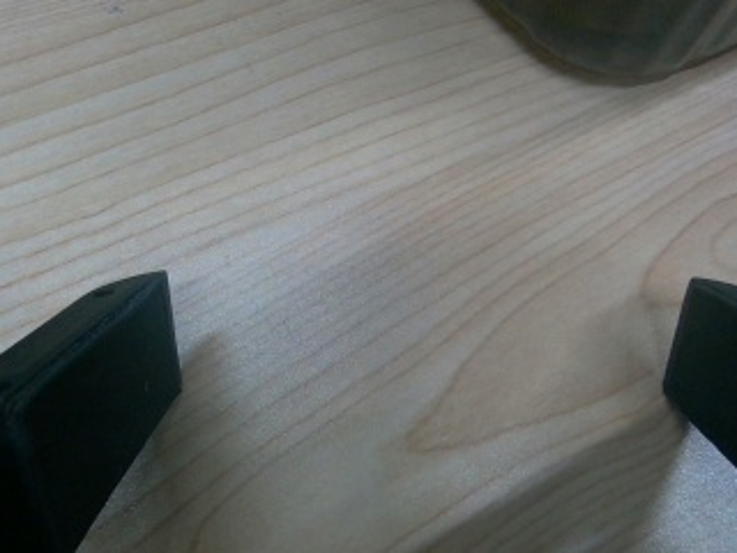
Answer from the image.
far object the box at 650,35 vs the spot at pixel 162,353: box at 650,35
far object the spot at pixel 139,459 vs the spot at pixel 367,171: spot at pixel 367,171
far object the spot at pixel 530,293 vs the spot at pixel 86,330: spot at pixel 530,293
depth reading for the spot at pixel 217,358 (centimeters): 9.9
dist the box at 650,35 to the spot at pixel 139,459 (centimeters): 14.9
